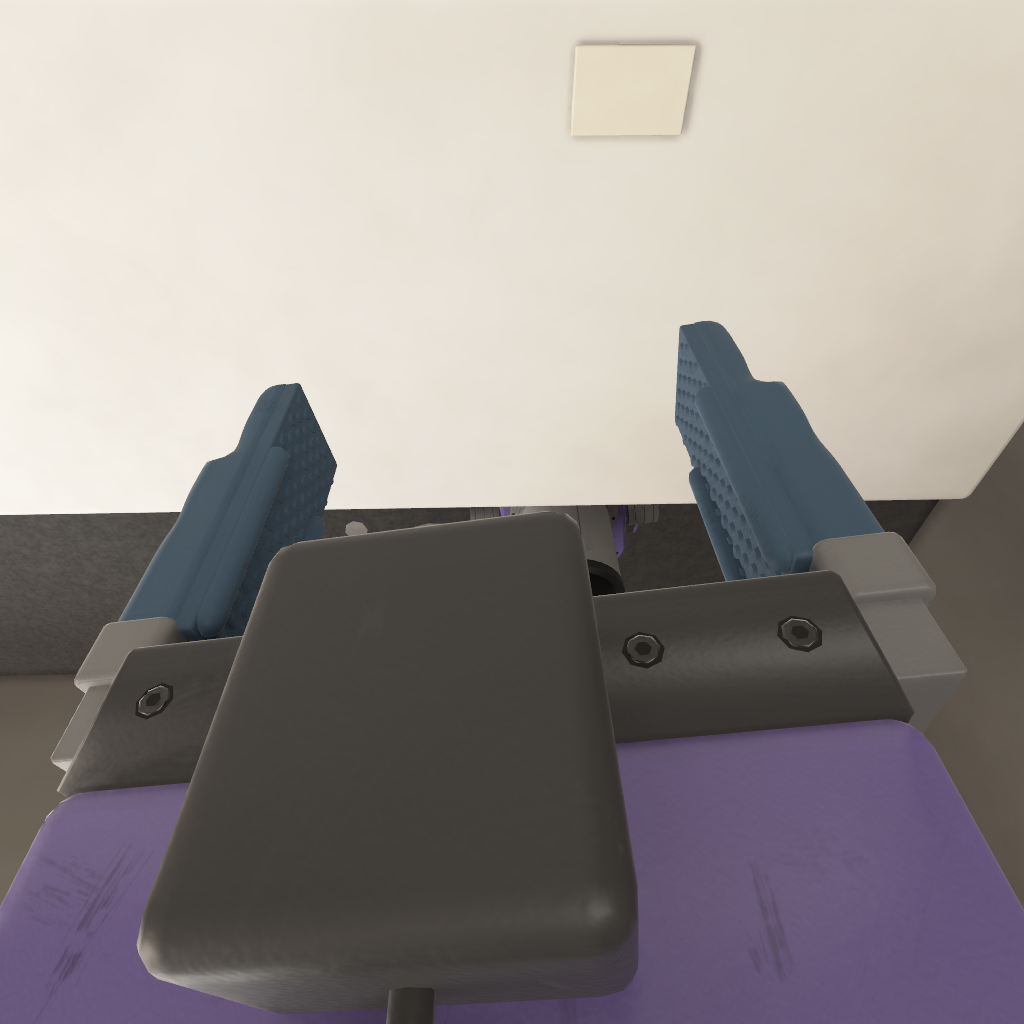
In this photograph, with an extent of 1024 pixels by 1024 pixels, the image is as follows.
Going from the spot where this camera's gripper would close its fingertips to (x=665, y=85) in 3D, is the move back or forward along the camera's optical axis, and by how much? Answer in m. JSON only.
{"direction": "forward", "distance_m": 0.195}

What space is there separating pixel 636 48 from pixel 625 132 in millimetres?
41

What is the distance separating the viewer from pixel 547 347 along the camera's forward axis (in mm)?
471

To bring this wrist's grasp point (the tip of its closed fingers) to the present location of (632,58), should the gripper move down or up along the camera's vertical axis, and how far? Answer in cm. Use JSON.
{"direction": "up", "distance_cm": 23.4}

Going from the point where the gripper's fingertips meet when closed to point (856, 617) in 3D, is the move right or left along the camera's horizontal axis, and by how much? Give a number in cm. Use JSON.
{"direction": "right", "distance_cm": 4.4}

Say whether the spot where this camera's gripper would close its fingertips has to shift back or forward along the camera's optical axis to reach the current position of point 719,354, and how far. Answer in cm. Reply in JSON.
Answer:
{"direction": "back", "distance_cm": 2.7}

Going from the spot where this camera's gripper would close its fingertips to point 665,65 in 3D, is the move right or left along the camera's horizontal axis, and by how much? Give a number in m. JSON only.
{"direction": "right", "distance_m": 0.095}

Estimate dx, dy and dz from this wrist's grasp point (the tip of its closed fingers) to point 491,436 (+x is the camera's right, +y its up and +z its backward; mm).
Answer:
(-14, 39, -375)

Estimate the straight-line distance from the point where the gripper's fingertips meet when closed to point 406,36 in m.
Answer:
0.305

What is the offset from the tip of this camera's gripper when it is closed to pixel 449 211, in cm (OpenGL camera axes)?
(-3.8, 17.4, -24.4)

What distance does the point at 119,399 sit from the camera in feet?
1.624

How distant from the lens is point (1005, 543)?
1419mm

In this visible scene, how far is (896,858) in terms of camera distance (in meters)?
0.050

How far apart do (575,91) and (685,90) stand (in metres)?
0.066

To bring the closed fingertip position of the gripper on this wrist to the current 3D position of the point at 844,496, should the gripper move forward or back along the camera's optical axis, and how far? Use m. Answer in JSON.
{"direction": "back", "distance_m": 0.062}

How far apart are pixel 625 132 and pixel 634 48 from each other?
41mm

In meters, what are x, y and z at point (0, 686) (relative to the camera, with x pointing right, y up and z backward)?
(-1.834, -0.626, -2.110)

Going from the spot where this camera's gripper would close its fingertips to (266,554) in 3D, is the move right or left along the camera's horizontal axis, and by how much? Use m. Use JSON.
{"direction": "left", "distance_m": 0.046}

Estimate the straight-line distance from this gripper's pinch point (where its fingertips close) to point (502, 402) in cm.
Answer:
35.6

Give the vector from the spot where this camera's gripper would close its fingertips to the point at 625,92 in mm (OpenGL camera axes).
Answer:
(73, 222, -197)
